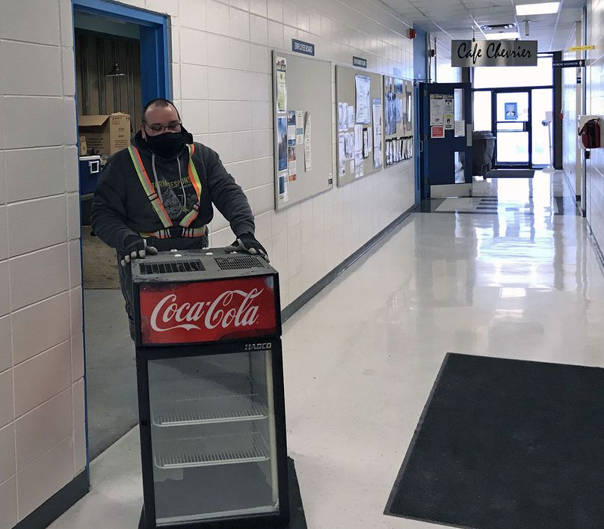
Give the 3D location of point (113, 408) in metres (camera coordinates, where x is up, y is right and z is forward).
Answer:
(-0.78, -1.03, 4.16)

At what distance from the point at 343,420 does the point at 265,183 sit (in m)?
2.15

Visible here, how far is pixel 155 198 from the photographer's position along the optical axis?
325 cm

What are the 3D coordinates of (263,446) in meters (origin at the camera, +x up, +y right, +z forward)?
(-0.67, -0.14, 2.81)

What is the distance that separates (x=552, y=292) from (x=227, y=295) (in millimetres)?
4590

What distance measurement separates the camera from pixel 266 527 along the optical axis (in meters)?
2.81

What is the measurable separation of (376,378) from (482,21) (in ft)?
29.7

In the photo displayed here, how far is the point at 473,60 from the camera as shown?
11.8 m

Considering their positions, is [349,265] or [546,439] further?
[349,265]

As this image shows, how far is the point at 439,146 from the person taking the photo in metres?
13.7

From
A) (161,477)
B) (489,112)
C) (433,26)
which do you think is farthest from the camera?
(489,112)

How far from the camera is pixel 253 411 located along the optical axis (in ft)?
9.19

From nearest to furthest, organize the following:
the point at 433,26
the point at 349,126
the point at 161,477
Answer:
the point at 161,477
the point at 349,126
the point at 433,26

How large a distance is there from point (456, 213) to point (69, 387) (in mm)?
9352

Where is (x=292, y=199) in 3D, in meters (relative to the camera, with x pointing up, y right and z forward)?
(0.51, -0.07, 6.01)

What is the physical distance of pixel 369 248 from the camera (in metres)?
8.91

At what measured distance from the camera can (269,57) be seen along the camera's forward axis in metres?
5.53

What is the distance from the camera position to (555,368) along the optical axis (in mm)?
4656

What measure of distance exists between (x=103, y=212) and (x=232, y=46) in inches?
81.8

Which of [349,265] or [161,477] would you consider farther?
[349,265]

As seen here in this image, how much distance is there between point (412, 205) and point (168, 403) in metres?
9.95

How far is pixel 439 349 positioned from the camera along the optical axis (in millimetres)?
5086

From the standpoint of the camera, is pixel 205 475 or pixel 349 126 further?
pixel 349 126
